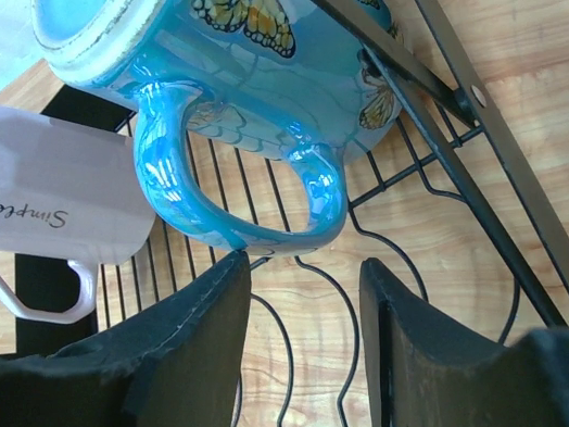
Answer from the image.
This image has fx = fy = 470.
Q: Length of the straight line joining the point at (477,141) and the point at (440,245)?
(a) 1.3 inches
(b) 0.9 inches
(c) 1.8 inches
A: c
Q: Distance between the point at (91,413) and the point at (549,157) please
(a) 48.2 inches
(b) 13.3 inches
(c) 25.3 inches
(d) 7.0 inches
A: d
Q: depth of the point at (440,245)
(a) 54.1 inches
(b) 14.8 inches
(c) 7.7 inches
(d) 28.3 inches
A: c
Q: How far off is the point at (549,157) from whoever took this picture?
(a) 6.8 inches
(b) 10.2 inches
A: a
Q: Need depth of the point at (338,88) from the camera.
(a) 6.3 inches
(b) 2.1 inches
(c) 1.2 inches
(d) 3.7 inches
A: a
